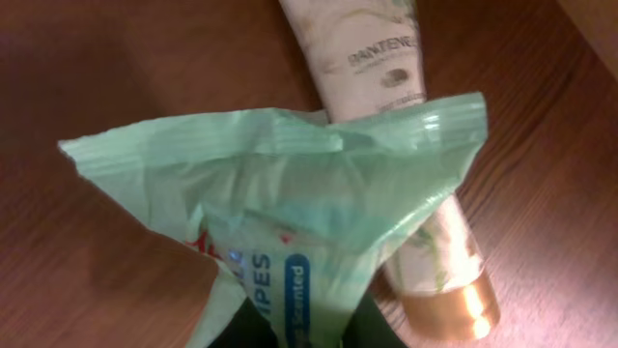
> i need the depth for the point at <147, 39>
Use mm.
Roughly 161 millimeters from the viewpoint.
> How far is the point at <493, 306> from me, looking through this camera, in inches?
6.3 inches.
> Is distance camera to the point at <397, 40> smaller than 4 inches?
no
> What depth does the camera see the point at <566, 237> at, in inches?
Roughly 8.8 inches.
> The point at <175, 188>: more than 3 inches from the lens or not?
yes
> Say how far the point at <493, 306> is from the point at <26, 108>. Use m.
About 0.251 meters apart.
